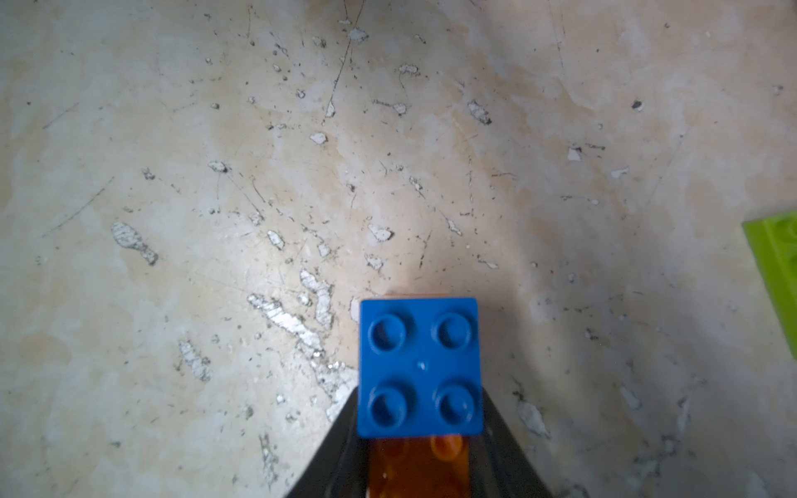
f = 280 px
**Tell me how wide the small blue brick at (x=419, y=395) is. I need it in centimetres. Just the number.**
2.9

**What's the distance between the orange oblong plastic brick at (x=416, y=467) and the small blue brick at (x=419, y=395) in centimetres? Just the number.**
2.1

